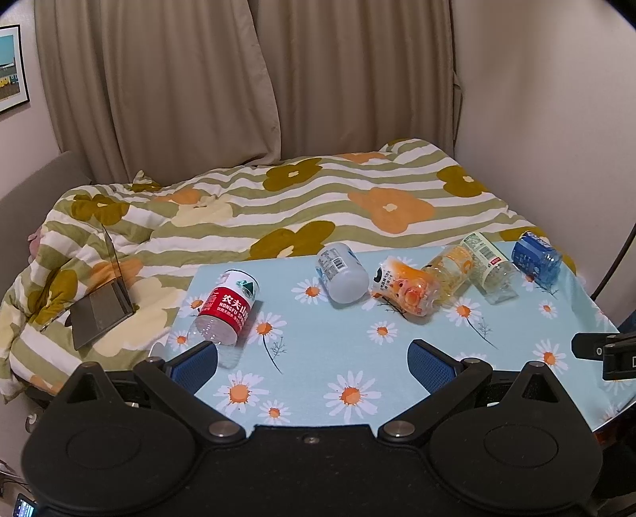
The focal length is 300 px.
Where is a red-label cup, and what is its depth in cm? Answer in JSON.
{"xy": [228, 308], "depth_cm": 37.1}
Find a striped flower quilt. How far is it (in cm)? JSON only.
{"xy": [318, 199], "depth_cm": 99.8}
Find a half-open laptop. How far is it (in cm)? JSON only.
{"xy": [105, 294], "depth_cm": 79.0}
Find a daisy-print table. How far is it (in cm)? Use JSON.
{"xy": [318, 358], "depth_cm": 36.7}
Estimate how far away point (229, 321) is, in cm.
36.2
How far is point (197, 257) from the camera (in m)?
0.90
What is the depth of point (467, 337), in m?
0.36
